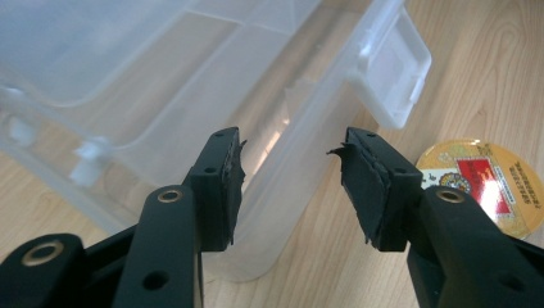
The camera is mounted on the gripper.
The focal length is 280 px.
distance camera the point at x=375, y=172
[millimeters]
It's about 83 millimeters away.
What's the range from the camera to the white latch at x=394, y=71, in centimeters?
17.5 centimeters.
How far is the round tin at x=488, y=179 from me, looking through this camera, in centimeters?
Approximately 17.0 centimeters.
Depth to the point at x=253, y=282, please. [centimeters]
The camera is 18.3 centimeters from the point at x=253, y=282.
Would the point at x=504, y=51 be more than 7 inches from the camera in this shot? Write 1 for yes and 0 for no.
1
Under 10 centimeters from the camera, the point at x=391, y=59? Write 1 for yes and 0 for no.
0
